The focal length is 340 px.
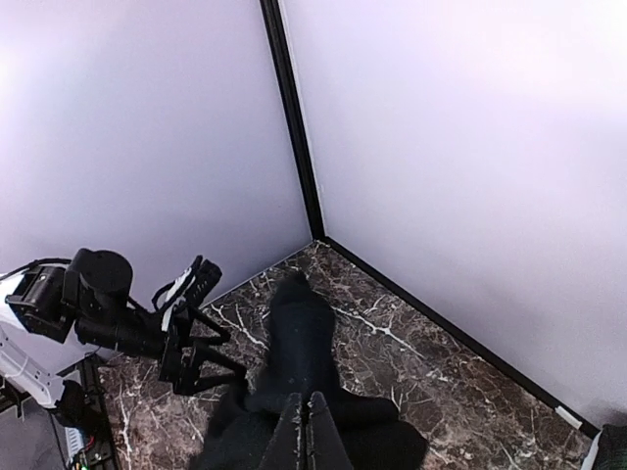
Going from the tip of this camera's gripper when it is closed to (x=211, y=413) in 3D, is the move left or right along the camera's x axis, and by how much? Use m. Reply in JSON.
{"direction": "left", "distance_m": 0.183}

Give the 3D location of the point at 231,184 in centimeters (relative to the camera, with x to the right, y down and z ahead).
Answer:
(-17.4, -12.2, 78.3)

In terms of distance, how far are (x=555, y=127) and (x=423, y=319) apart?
0.476m

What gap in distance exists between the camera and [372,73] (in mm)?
522

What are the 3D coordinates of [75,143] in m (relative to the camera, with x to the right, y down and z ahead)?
(-0.445, -0.179, 0.532)

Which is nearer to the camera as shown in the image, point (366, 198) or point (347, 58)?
point (347, 58)

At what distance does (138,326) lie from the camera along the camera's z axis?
34.2cm

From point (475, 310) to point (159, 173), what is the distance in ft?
2.305

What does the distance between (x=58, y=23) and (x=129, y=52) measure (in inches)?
6.31

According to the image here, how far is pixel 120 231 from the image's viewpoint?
0.662 metres

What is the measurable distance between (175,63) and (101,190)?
30.1 centimetres

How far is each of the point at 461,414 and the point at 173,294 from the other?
507 millimetres

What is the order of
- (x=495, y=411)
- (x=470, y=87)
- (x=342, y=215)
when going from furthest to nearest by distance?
(x=342, y=215), (x=495, y=411), (x=470, y=87)

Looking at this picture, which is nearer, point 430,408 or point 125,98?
point 430,408

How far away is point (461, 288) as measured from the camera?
588 millimetres

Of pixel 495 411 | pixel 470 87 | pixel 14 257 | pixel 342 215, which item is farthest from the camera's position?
pixel 342 215

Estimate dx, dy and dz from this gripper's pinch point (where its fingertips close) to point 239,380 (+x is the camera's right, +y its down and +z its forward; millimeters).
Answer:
(-79, 122, 279)

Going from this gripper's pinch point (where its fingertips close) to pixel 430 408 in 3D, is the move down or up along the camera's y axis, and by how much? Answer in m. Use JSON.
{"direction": "down", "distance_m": 0.254}

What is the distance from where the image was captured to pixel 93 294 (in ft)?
0.935

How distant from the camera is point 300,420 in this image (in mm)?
76

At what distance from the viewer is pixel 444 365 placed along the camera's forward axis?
57.2cm

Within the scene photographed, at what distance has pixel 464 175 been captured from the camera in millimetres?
471

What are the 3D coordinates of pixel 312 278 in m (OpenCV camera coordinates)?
(0.018, 0.106, 0.830)

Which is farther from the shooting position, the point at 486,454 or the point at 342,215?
the point at 342,215

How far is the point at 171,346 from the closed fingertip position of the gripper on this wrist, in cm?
29.1

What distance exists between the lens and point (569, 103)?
277mm

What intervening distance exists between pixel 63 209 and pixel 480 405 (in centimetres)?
88.7
